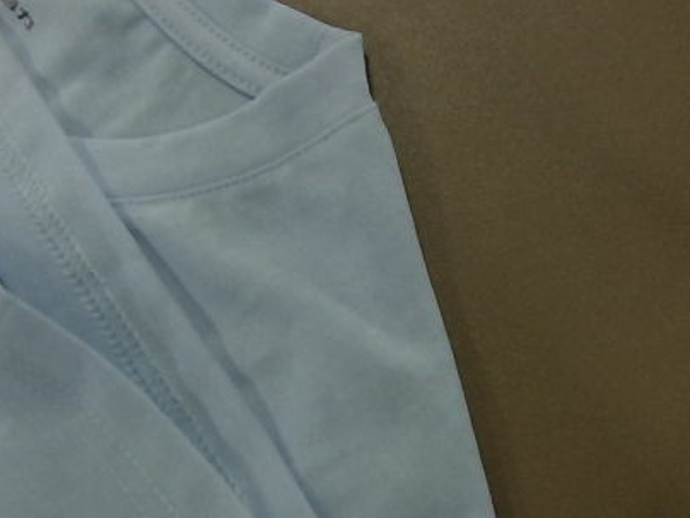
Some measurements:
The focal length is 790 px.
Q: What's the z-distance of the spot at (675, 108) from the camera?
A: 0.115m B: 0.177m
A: B
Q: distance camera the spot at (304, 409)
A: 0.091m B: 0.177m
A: B
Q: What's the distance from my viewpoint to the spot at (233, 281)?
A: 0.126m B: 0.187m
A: B
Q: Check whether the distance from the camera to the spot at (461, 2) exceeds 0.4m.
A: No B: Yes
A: A
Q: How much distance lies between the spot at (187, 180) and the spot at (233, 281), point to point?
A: 0.029m.
